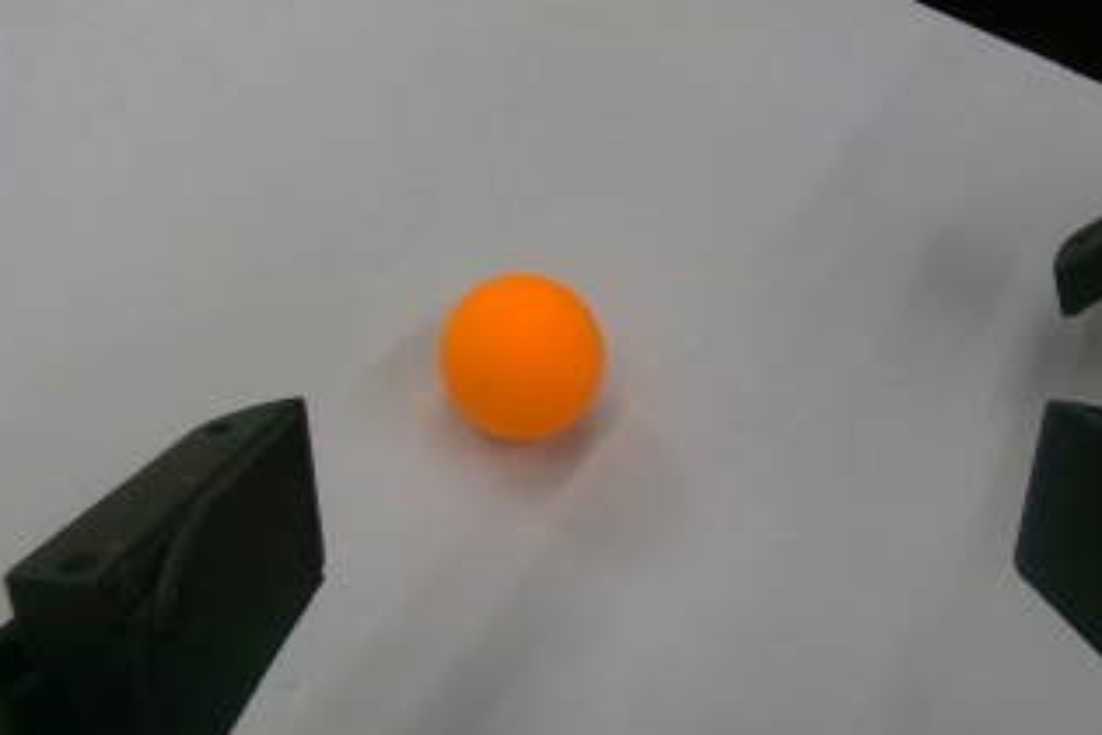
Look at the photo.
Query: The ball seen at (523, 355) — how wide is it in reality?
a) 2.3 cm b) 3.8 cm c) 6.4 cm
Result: b
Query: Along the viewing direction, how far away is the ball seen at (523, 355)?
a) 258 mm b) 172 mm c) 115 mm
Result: b
